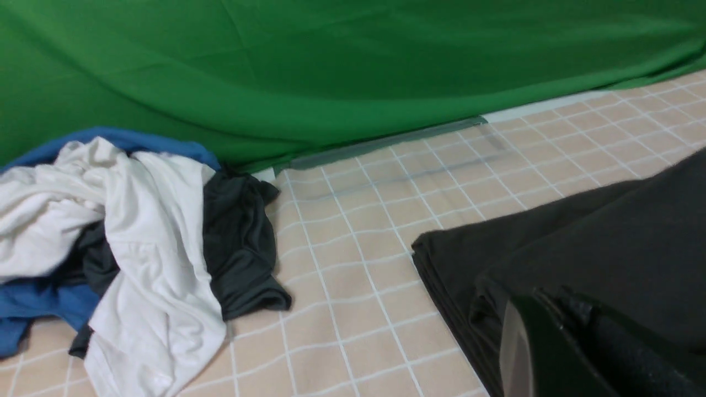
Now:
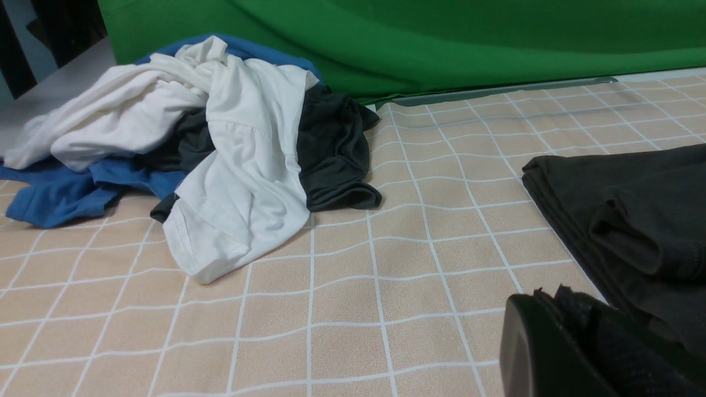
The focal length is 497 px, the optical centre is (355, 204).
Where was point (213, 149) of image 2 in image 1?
[119, 269]
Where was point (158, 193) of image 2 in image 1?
[70, 322]
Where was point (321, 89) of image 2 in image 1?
[219, 177]
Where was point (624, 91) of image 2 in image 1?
[492, 136]
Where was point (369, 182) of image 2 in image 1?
[278, 275]
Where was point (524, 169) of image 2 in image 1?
[412, 246]
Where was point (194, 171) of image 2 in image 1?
[104, 299]
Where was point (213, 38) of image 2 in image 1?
[98, 140]
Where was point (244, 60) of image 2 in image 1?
[133, 155]
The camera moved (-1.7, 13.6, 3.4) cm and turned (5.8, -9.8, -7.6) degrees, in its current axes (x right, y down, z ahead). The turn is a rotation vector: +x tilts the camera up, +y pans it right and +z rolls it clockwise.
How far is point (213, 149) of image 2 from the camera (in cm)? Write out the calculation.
In image 1: (119, 269)
Lens distortion: small
Corrected for the turn = (119, 269) rotated by (-5.8, 9.8, 7.6) degrees = (204, 290)
Disparity in y = 290 - 149 = 141 px
Pixels from centre = 290 - 204 = 86 px
Depth = (focal length * move down - pixels from centre * move ahead) / disparity = (497 * 13.6 - 86 * 3.4) / 141 = (6759.2 - 292.4) / 141 = 6466.8 / 141 = 45.9 cm
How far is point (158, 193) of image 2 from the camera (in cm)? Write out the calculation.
In image 1: (70, 322)
Lens distortion: small
Corrected for the turn = (70, 322) rotated by (-5.8, 9.8, 7.6) degrees = (153, 333)
Disparity in y = 333 - 193 = 140 px
Pixels from centre = 333 - 204 = 129 px
Depth = (focal length * move down - pixels from centre * move ahead) / disparity = (497 * 13.6 - 129 * 3.4) / 140 = (6759.2 - 438.6) / 140 = 6320.6 / 140 = 45.1 cm
